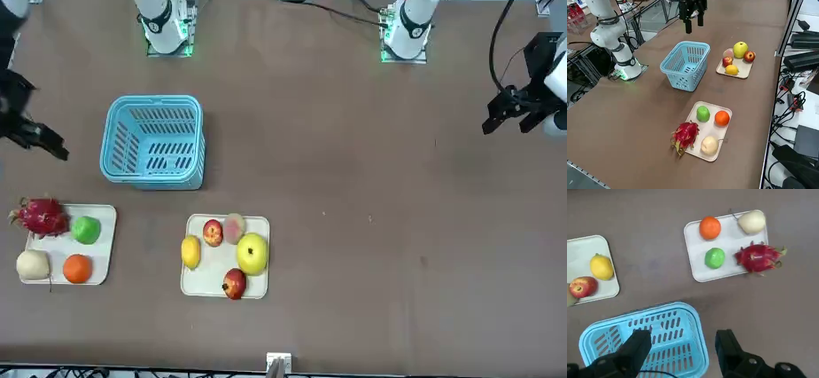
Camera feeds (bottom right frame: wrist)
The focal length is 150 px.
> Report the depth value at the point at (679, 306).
Roughly 40.3 centimetres.
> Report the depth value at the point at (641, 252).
Roughly 54.5 centimetres.
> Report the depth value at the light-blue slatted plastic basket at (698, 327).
Roughly 41.8 centimetres.
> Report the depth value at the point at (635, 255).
Roughly 54.4 centimetres.
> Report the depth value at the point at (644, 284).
Roughly 56.1 centimetres.
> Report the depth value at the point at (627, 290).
Roughly 55.8 centimetres.
